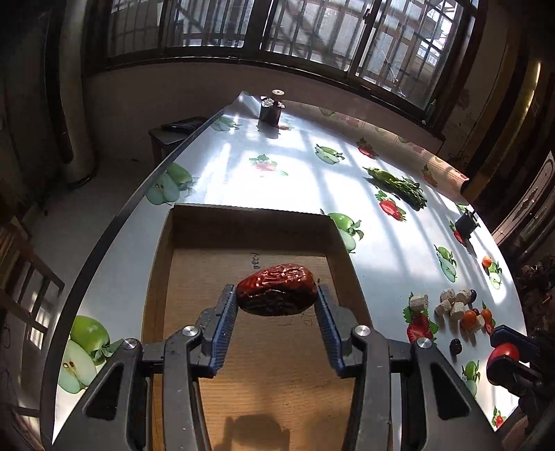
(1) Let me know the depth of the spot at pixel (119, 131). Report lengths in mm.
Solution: Looks like 1170 millimeters.
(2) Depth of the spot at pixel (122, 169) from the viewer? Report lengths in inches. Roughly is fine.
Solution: 53 inches from the camera.
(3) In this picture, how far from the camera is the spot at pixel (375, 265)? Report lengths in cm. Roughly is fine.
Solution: 29 centimeters.
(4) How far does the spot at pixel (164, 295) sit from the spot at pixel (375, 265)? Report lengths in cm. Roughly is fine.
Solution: I get 27 centimeters.
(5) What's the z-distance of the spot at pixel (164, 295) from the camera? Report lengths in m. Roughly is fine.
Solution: Roughly 0.19 meters from the viewpoint.
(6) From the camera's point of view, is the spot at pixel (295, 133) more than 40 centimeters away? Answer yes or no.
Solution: Yes
